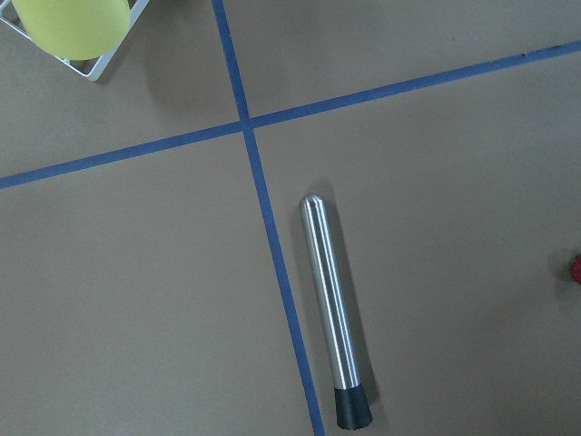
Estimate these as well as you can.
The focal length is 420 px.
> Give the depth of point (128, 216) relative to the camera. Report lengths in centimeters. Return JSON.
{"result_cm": 39.3}
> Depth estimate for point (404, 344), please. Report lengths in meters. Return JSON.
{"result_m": 0.393}
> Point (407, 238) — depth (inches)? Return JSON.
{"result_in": 15.4}
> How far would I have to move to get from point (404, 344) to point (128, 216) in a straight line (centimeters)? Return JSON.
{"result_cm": 28.3}
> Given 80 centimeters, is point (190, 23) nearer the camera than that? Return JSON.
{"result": true}
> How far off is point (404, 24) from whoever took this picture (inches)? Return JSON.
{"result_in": 15.3}
